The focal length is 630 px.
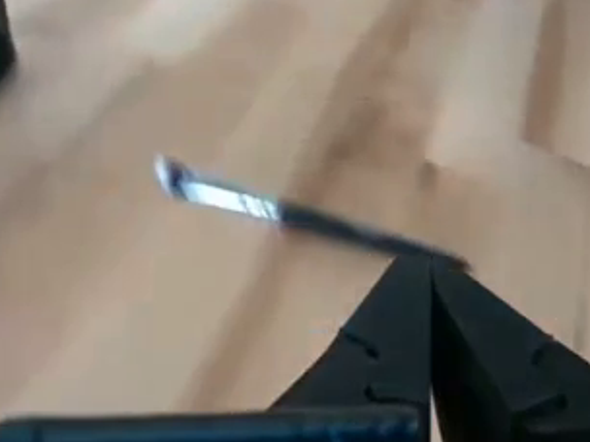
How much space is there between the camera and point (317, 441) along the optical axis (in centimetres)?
3.7

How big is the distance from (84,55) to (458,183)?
0.192m

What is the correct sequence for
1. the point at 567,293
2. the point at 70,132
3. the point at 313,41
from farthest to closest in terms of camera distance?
the point at 313,41
the point at 70,132
the point at 567,293

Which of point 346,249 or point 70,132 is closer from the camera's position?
point 346,249

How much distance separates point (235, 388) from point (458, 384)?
143mm

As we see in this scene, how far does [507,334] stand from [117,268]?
187 mm

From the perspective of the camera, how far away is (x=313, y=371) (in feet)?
0.225

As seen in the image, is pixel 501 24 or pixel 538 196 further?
pixel 501 24

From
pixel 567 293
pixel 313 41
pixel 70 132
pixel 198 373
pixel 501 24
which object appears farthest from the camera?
pixel 501 24

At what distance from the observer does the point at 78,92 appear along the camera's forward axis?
0.298 m

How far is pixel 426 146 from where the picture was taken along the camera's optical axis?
0.308 m

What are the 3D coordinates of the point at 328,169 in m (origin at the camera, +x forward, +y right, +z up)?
(0.287, 0.016, 0.024)

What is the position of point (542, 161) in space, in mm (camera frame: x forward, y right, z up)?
(312, 129, 31)

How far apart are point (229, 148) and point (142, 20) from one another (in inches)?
4.20

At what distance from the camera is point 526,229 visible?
27.9 centimetres

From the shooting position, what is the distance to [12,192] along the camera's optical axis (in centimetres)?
25.6

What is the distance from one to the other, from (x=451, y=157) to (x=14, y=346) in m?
0.201

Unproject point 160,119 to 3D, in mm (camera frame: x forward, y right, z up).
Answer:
(294, -60, 47)

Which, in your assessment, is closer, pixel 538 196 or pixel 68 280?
pixel 68 280

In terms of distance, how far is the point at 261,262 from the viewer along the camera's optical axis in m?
0.249

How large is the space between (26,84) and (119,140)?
0.182 ft

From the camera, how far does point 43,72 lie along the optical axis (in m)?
0.304

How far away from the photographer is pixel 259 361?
0.726ft
